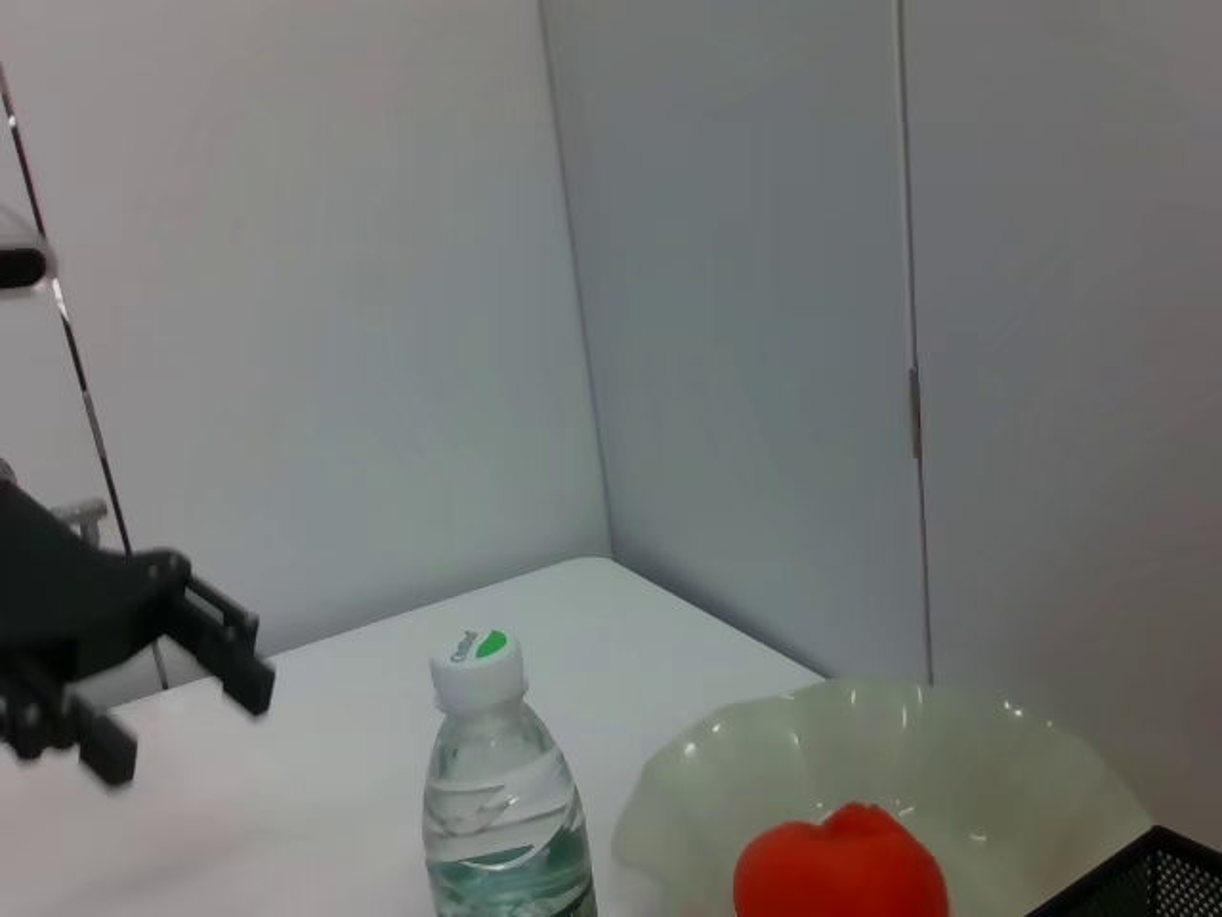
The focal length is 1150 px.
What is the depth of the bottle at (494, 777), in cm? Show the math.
Physical size ≈ 5.2 cm
Edge pixels: (424, 787), (569, 768)
Size in pixels = sqrt((569 - 424)^2 + (787 - 768)^2) = 146 px
Depth = focal length * physical size / size in pixels = 1150 * 5.2 / 146 = 41.0 cm
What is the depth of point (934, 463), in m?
0.583
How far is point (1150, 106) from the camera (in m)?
0.428
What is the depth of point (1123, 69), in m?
0.434
